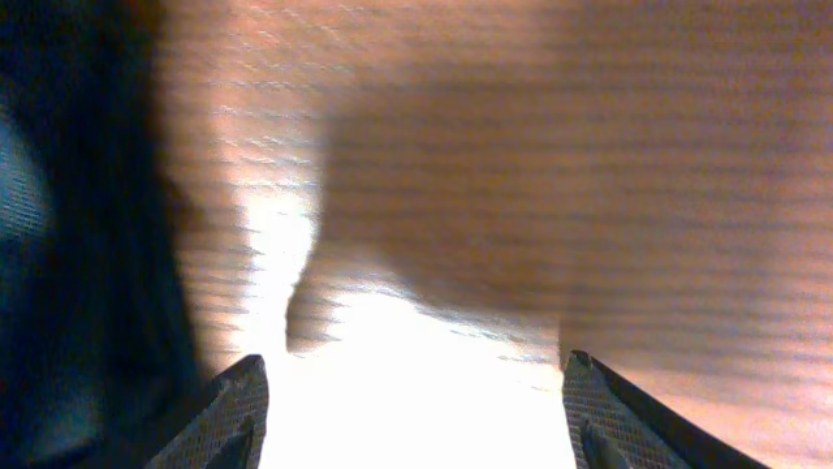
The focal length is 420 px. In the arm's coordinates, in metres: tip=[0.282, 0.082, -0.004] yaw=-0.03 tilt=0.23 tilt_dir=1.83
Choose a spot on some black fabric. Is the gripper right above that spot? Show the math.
Black fabric: pixel (99, 360)
Going straight down, the gripper lands at: (414, 367)
Error right in the image ≈ -0.072 m
Error up in the image ≈ 0.006 m
Image right, in the arm's axes = (cos(yaw), sin(yaw)) = (cos(-0.03), sin(-0.03)) = (1.000, -0.030)
Image up, in the arm's axes = (-sin(yaw), cos(yaw)) = (0.030, 1.000)
Move = error right · image right + error up · image up = -0.072 · (1.000, -0.030) + 0.006 · (0.030, 1.000) = (-0.072, 0.008) m
Target = tip + move = (0.282, 0.082) + (-0.072, 0.008) = (0.210, 0.090) m
Distance to move = √((-0.072)² + 0.008²) = 0.072 m
Lined up (within 0.02 m)? 0.072 ≥ 0.02, so no
